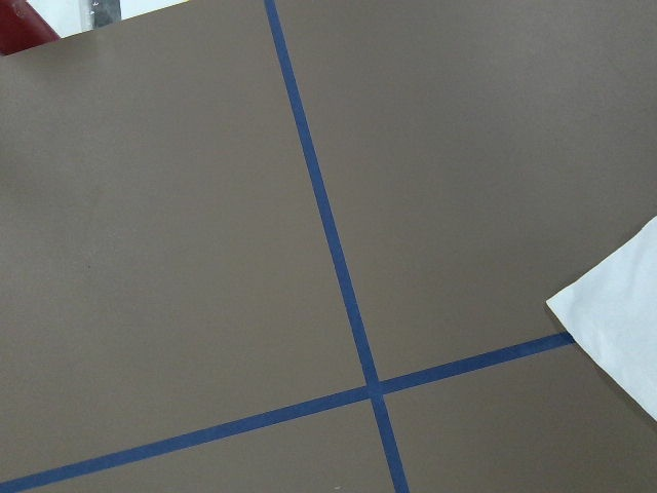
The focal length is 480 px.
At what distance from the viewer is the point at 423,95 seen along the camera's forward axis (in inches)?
16.62

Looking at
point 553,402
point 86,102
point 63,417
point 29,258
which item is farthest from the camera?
point 86,102

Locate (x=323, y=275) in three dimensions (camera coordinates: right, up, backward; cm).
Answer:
(-0.4, -2.2, -39.0)

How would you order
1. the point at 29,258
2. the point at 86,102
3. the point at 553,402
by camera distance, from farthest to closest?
the point at 86,102 → the point at 29,258 → the point at 553,402

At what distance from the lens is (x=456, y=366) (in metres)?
0.36

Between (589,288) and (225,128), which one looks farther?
(225,128)

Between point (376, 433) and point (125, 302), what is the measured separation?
0.753 ft

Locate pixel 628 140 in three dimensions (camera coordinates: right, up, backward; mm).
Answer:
(249, 91, -396)

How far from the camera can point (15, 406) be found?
0.39 m

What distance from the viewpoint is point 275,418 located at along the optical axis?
1.203 feet

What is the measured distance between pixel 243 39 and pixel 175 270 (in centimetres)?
22.8

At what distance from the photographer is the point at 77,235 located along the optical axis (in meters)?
0.42

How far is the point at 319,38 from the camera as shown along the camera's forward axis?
0.45m

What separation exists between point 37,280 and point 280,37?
12.16 inches

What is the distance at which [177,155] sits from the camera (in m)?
0.43

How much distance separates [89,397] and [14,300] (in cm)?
11.1

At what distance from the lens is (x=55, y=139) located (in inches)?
17.48

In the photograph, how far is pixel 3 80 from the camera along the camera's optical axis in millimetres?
466

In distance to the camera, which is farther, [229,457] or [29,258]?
[29,258]

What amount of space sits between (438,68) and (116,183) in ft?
1.00

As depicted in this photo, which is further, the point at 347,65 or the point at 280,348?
the point at 347,65

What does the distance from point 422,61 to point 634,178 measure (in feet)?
0.67

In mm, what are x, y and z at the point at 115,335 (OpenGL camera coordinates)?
(-176, -71, -393)
